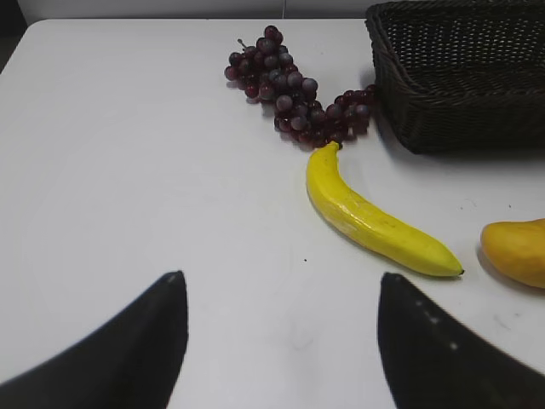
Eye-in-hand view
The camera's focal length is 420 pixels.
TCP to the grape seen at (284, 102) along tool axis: 37.1 cm
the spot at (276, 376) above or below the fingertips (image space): below
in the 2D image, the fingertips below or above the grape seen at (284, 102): below
